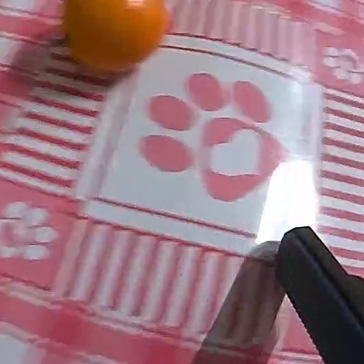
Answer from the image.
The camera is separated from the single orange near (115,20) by 120 millimeters.
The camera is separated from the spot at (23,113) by 133 millimeters.
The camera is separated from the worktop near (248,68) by 152 millimeters.
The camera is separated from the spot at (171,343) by 114 millimeters.
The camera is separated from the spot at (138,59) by 131 millimeters.
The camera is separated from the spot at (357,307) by 83 millimeters.
